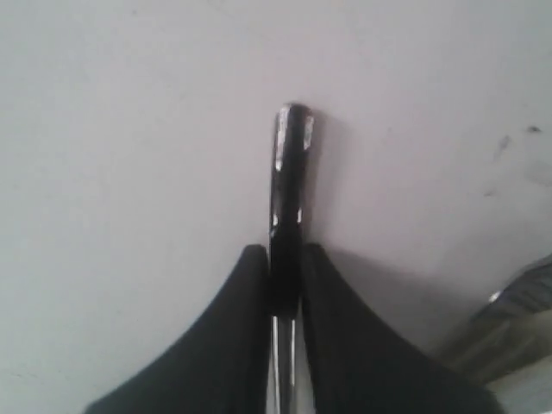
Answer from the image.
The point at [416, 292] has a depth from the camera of 13.2cm.
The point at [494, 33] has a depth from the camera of 11.7cm.
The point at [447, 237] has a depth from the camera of 12.8cm.
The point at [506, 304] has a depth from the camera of 12.6cm.
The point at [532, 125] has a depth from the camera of 12.1cm.
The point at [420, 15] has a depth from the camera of 11.8cm.
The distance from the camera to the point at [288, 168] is 11.6cm.
